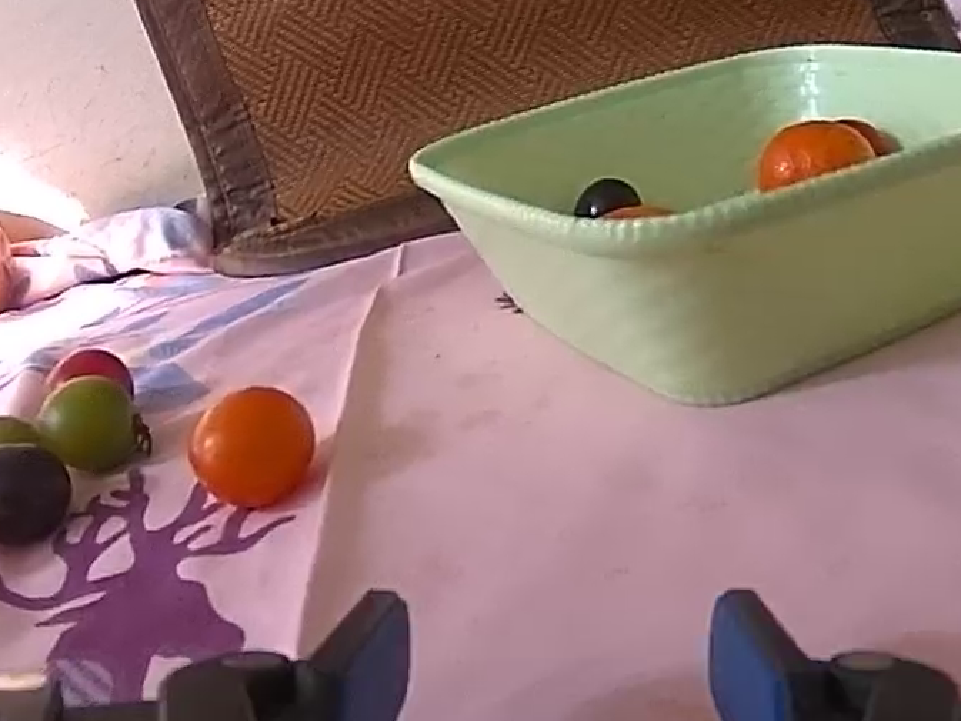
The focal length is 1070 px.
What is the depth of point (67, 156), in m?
0.54
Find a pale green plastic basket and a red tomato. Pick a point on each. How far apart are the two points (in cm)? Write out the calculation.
Pale green plastic basket: at (740, 294), depth ≈ 23.4 cm
Red tomato: at (257, 436), depth ≈ 25.3 cm
Gap across the image ≈ 11.8 cm
Depth gap = 25.3 - 23.4 = 1.9 cm
Straight-line distance = √(gap across the image² + depth gap²) = √(11.8² + 1.9²) = 12.0 cm
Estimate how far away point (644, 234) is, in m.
0.22
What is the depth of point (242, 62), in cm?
51.3
